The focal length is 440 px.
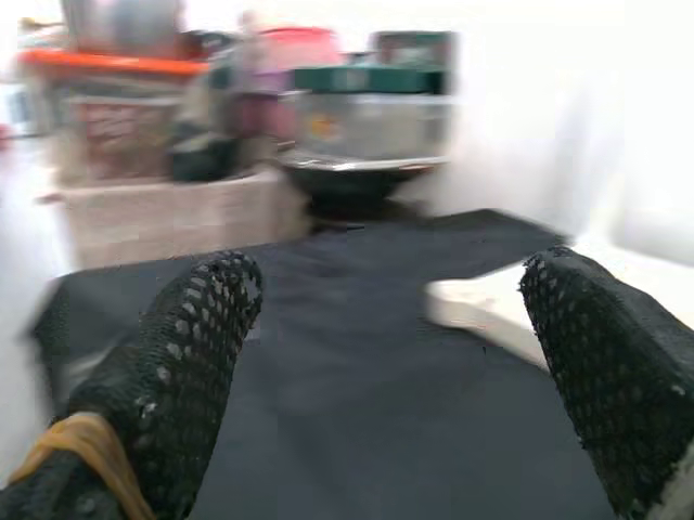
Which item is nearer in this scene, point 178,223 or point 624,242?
point 624,242

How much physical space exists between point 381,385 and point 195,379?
346 mm

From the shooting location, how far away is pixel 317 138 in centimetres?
99.4

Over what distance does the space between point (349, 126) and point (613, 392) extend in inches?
34.90

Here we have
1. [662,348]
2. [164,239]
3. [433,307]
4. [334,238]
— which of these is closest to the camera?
[662,348]

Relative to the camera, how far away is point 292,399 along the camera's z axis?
14.64 inches

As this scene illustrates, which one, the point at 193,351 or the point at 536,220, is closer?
the point at 193,351

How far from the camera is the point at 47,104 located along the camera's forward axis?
917mm

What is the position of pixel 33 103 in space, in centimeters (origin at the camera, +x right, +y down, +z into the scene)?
(-69.9, -33.6, 96.8)

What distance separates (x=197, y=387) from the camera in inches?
2.70

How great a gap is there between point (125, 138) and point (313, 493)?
3.086 ft

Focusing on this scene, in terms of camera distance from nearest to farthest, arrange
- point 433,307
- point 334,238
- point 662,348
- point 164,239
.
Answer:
point 662,348 → point 433,307 → point 334,238 → point 164,239

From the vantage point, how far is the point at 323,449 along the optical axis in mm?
328

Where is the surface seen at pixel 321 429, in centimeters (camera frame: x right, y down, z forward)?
(-2.3, 13.6, 34.5)

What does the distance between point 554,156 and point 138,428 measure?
0.917 metres

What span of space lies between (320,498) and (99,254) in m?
0.904

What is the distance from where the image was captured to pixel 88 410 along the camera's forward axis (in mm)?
60

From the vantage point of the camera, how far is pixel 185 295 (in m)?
0.074

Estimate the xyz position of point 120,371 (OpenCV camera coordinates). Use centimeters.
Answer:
(-3.2, 1.6, 6.2)

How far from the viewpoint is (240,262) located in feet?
0.314

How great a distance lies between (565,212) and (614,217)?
0.086 meters

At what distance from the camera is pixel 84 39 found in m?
0.971

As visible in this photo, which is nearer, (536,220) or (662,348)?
(662,348)
